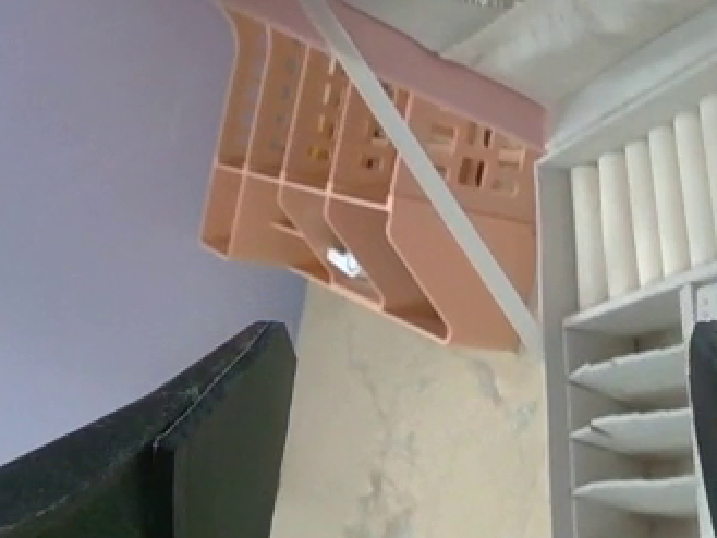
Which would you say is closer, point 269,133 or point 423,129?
point 423,129

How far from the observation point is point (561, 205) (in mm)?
348

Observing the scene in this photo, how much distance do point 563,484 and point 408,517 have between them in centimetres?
26.7

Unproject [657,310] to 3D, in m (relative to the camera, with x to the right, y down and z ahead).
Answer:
(0.098, 0.014, 0.302)

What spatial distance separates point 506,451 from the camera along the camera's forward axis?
19.44 inches

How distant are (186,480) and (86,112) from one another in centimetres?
66.7

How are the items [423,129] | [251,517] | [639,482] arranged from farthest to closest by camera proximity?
[423,129]
[639,482]
[251,517]

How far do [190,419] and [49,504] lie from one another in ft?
0.080

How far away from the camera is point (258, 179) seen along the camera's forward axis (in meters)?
0.666

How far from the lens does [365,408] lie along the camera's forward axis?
65.5cm

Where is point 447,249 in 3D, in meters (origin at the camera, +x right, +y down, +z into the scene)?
(0.046, -0.010, 0.470)

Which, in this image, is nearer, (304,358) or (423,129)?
(423,129)

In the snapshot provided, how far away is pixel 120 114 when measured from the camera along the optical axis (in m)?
0.738

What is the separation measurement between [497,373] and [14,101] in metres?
0.415

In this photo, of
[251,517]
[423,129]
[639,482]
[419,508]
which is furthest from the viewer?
[419,508]

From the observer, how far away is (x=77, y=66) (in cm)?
72.3

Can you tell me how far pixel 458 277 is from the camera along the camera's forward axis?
0.476m

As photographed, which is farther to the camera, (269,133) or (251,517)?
(269,133)

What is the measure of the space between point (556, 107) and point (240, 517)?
26.9cm

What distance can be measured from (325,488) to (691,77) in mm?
475

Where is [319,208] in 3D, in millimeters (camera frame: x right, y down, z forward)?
(-22, -38, 596)

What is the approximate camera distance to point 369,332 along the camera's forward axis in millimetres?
667

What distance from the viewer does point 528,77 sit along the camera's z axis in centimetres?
34.5
